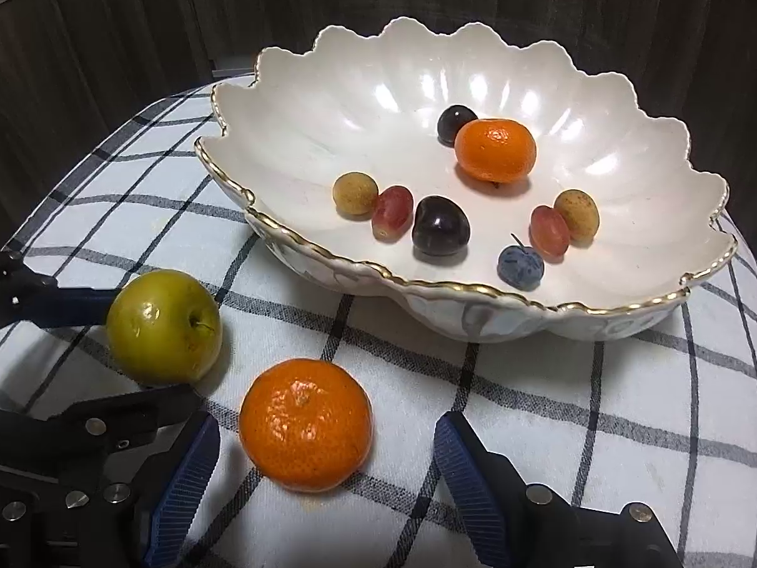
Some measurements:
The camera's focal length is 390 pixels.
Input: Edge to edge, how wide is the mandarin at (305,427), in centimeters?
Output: 4.2 centimeters
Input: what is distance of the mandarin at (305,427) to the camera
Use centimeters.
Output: 11.0 centimeters
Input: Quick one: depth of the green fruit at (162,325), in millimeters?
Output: 128 millimeters
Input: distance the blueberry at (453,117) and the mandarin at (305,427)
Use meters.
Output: 0.208 meters
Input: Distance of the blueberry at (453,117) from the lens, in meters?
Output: 0.214 meters
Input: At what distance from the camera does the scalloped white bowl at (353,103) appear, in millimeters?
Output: 248 millimeters
